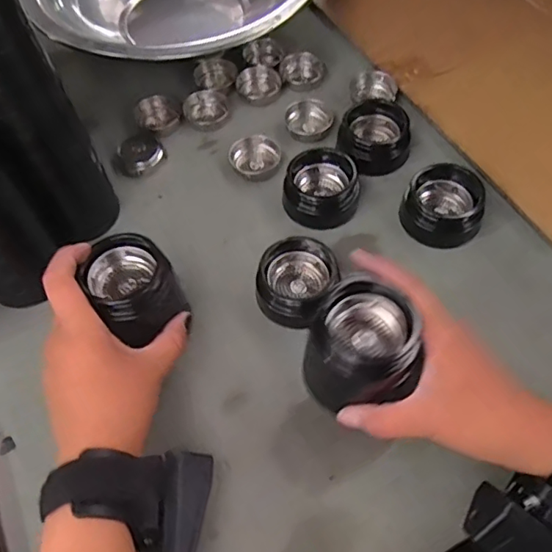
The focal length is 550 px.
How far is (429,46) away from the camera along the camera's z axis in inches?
21.85

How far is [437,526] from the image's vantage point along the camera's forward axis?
32.7 centimetres

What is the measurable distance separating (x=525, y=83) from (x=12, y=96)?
441mm

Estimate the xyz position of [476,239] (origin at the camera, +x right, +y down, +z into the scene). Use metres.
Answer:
(0.158, -0.029, 0.433)

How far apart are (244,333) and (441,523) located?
177mm

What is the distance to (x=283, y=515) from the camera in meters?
0.334

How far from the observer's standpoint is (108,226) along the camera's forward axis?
45.7cm

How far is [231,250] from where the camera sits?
0.437 metres

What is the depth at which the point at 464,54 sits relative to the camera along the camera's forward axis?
0.544 metres

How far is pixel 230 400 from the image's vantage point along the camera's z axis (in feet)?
1.215

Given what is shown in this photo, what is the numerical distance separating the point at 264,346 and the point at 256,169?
0.172 m

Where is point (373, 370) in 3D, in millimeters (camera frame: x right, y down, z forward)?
(54, 53, 306)

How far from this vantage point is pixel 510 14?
570mm

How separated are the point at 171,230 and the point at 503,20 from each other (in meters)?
0.411

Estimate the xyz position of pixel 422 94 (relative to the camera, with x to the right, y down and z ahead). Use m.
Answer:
(0.138, -0.172, 0.517)

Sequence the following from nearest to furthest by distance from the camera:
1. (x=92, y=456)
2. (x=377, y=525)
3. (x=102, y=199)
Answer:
(x=92, y=456), (x=377, y=525), (x=102, y=199)

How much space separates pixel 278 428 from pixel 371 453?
62mm

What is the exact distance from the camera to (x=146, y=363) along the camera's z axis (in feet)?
1.088

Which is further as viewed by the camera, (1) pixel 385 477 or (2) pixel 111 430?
(1) pixel 385 477

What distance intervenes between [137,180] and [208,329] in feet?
0.560

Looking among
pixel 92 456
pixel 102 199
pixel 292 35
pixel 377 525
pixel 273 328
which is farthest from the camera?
pixel 292 35

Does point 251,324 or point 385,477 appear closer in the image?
point 385,477

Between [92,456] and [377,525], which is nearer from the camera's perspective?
[92,456]
